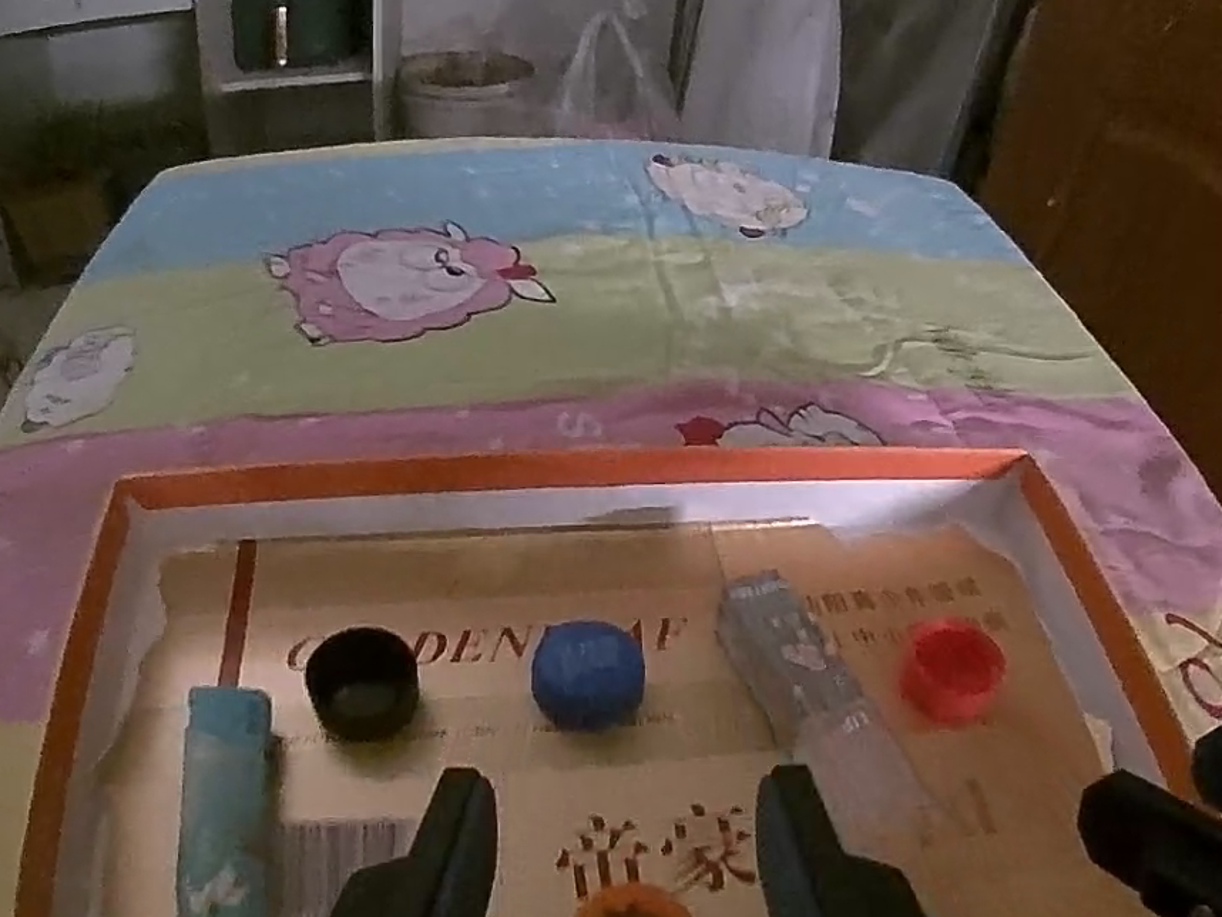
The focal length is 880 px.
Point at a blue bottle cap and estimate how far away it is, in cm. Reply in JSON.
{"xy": [583, 665], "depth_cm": 22.7}
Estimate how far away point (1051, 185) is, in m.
0.86
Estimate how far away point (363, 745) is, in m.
0.22
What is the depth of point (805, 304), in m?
0.40
